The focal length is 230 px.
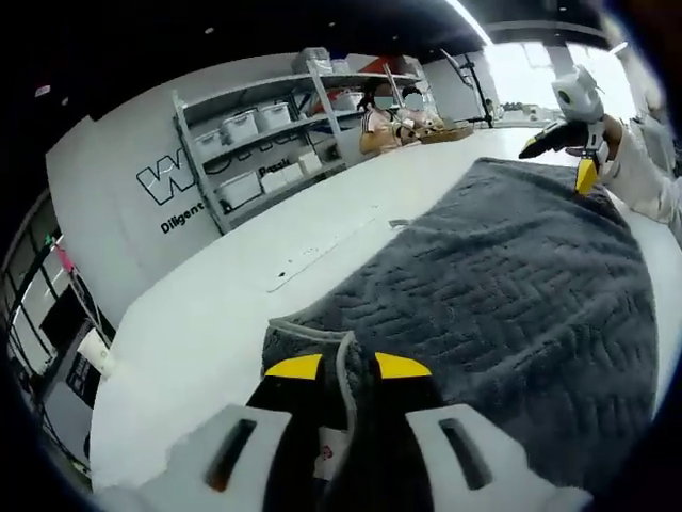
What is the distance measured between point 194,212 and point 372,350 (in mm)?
2506

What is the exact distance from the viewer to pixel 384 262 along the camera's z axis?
24.4 cm

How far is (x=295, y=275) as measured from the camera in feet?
0.984

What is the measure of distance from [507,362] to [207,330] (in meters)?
0.323

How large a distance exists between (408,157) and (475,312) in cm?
88.8

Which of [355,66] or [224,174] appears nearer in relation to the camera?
[224,174]

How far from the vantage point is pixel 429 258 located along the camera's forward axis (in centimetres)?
22.2

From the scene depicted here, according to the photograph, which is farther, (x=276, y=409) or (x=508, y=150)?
(x=508, y=150)

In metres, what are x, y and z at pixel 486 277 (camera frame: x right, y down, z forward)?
(0.122, 0.019, 0.168)

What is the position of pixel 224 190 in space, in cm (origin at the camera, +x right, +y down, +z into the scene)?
(-113.7, -61.6, 184.0)

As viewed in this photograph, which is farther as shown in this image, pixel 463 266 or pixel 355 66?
pixel 355 66

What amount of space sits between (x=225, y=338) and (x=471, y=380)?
0.247 metres

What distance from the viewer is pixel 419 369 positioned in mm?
84

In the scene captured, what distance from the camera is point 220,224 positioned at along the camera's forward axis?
6.898 feet

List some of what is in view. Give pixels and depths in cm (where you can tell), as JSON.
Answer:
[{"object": "dark grey towel", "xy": [512, 299], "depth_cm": 13.7}, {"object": "grey shelf rack", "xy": [266, 139]}, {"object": "white table", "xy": [214, 320], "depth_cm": 26.6}]

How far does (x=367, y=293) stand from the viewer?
0.685ft

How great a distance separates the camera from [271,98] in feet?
7.391

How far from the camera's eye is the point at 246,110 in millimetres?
2088
